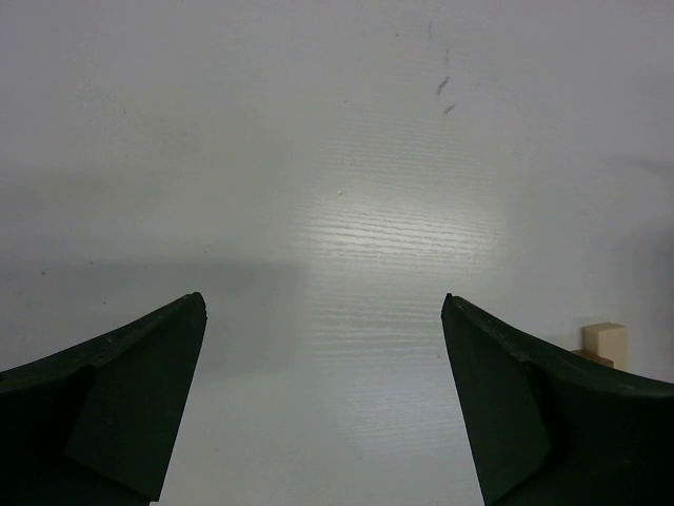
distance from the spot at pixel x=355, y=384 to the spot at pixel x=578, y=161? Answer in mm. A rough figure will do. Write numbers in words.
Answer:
two hundred forty-six millimetres
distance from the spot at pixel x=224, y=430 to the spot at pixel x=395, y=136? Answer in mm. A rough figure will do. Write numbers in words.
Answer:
two hundred twenty-eight millimetres
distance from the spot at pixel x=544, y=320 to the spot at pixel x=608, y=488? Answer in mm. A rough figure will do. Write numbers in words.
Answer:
two hundred ninety millimetres
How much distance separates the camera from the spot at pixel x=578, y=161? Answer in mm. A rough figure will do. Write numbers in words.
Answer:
three hundred twenty-five millimetres
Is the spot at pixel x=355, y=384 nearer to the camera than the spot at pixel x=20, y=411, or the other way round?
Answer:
the spot at pixel x=20, y=411
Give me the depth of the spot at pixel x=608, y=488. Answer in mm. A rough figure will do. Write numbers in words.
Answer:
sixty-three millimetres
